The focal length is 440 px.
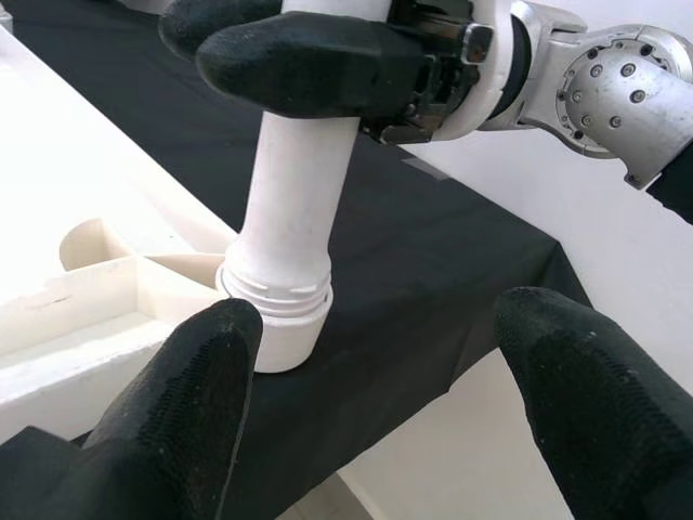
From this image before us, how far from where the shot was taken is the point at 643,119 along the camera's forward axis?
19.4 cm

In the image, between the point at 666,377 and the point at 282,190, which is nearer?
the point at 666,377

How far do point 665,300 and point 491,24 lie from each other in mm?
390

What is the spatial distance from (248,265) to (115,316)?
0.068 m

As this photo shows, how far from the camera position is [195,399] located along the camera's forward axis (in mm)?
67

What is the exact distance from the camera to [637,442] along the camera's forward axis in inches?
2.42

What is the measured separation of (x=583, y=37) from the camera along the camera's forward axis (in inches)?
8.09

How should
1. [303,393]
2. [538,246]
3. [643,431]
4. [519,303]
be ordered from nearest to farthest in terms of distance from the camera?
[643,431], [519,303], [303,393], [538,246]

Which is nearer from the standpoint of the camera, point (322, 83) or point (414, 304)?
point (322, 83)

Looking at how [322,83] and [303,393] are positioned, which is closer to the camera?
[322,83]

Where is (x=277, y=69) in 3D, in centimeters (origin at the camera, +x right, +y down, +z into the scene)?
(-2.0, -5.2, 12.0)

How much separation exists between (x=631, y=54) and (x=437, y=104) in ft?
0.307

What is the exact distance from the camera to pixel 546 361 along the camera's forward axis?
0.266ft

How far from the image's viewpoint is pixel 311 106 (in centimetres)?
13.5

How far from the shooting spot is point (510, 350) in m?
0.095

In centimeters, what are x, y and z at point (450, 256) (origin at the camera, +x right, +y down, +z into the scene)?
(9.5, -0.3, 41.6)

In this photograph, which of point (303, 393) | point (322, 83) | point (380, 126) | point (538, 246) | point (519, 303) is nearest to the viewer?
point (519, 303)

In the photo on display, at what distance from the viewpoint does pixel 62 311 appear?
0.194 metres

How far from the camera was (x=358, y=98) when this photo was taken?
5.68 inches

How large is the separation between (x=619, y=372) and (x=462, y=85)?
0.141m

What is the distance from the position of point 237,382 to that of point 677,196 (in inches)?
8.30

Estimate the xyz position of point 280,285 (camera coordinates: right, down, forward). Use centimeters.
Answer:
(-3.6, 1.3, 22.8)

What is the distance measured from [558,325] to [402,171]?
1.631ft
